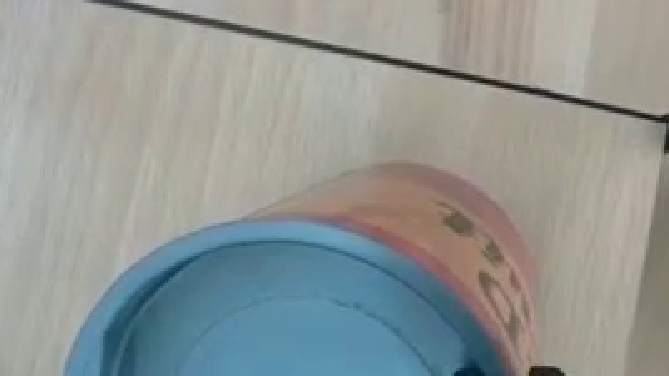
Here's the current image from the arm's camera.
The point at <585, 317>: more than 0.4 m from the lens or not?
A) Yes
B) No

B) No

